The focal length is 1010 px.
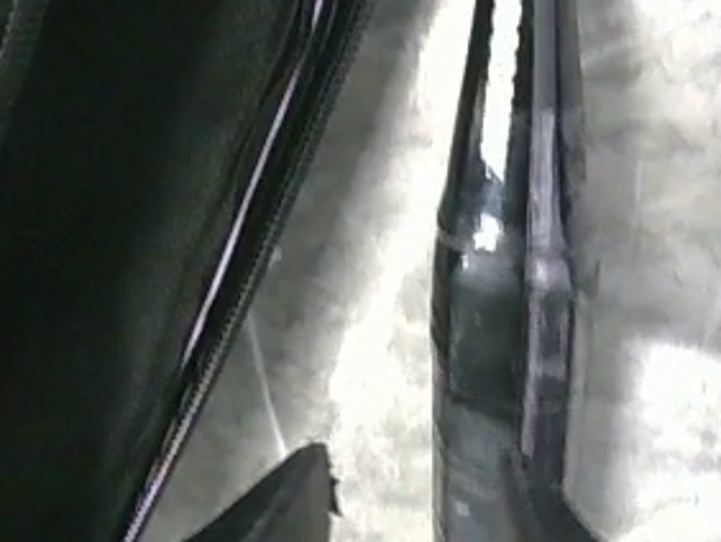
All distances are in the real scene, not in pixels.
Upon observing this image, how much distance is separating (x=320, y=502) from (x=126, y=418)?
5.2 cm

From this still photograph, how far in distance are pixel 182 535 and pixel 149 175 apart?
12.8cm

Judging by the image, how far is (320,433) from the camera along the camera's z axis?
21.3cm

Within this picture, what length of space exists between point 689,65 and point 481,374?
0.055m

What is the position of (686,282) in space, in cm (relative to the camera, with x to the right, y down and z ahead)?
(5.4, 0.2, 16.2)

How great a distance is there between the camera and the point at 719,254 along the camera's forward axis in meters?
0.158

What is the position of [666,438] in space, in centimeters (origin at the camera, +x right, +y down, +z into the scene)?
(5.6, 3.0, 17.7)

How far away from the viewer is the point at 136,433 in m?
0.174

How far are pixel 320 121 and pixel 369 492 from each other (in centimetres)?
8.9

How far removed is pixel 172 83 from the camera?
0.146 meters

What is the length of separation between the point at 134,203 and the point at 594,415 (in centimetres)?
8.9

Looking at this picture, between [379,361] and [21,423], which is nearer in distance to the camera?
[21,423]

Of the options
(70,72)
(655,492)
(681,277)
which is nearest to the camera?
(70,72)

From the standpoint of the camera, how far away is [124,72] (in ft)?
0.467

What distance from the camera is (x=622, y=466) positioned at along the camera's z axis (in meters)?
0.184

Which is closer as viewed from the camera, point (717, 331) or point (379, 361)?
point (717, 331)

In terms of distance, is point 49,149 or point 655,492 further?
point 655,492

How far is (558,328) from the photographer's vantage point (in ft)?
0.493

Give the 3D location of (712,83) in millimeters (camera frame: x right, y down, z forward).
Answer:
(52, -28, 146)

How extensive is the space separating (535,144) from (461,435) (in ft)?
0.167

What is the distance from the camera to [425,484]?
207 millimetres

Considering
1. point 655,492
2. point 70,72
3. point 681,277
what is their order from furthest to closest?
point 655,492 > point 681,277 > point 70,72

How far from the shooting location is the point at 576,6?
0.150 meters
